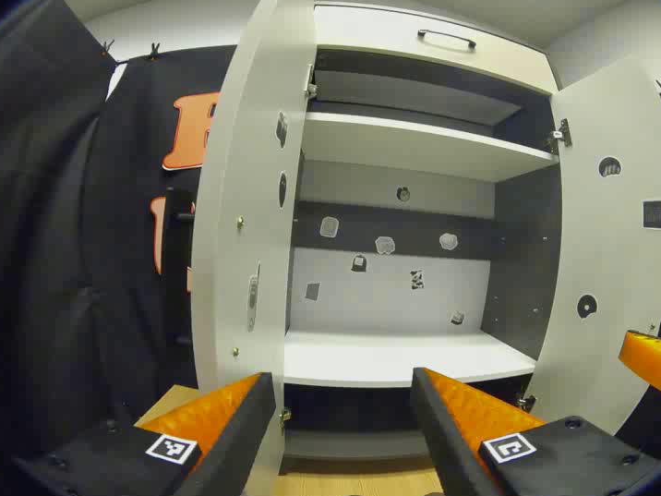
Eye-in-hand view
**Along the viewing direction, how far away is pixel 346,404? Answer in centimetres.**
About 59.1 cm

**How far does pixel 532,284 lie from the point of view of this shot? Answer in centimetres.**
About 48.7 cm

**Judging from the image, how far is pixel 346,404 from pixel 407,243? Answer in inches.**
About 17.5 in

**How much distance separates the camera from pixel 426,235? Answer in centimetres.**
About 65.2 cm

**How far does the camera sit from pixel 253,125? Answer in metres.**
About 0.183 m

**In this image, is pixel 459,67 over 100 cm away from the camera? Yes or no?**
No

